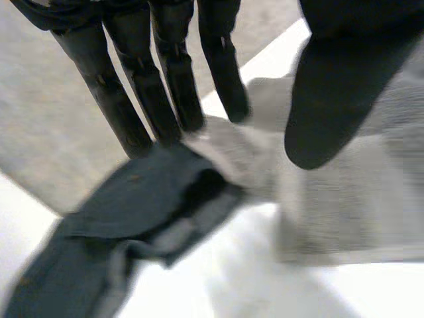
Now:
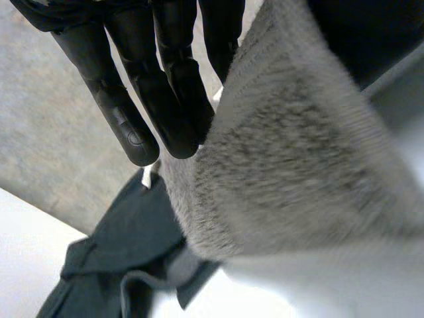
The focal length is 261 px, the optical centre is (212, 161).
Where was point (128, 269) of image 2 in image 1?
[121, 239]
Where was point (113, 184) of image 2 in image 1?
[88, 168]
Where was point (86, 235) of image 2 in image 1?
[52, 211]
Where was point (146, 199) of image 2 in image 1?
[138, 185]
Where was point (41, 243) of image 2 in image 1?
[10, 212]
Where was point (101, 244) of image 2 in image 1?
[95, 216]
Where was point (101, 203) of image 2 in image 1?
[72, 183]
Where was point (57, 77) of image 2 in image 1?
[55, 58]
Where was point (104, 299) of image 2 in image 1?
[91, 261]
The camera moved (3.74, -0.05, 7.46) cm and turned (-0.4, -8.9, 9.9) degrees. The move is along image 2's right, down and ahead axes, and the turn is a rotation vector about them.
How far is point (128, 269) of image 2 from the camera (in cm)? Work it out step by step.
In image 1: (121, 239)
Lens distortion: small
Without the rotation = (121, 239) rotated by (0.4, 8.9, -9.9) degrees = (178, 245)
Shift in x = 178 − 128 = 50 px
Pixels from centre = 178 − 212 = -34 px
Depth = (focal length × move right − pixels from centre × move ahead) / shift = (261 × 3.74 − (-34) × 7.46) / 50 = (976.14 − (-253.64)) / 50 = 1229.78 / 50 = 24.6 cm
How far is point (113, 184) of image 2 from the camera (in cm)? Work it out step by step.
In image 1: (88, 168)
Lens distortion: small
Without the rotation = (88, 168) rotated by (0.4, 8.9, -9.9) degrees = (137, 182)
Shift in x = 137 − 113 = 24 px
Pixels from centre = 137 − 212 = -75 px
Depth = (focal length × move right − pixels from centre × move ahead) / shift = (261 × 3.74 − (-75) × 7.46) / 24 = (976.14 − (-559.5)) / 24 = 1535.64 / 24 = 64.0 cm
